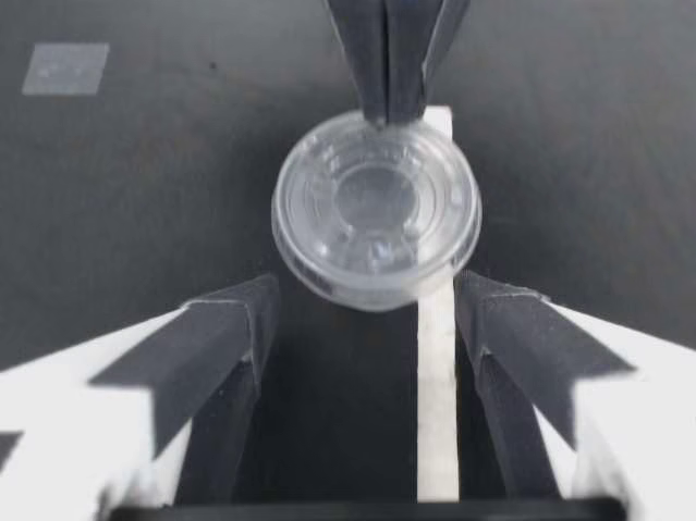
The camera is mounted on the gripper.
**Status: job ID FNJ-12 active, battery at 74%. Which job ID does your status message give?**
FNJ-12

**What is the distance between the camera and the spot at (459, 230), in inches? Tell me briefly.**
5.8 inches.

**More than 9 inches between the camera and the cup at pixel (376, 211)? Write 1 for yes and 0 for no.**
0

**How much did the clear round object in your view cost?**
I can't tell its price from the photo.

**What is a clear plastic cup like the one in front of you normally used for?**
holding drinks or food

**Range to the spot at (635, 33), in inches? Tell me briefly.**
About 8.1 inches.

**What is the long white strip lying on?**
the dark surface

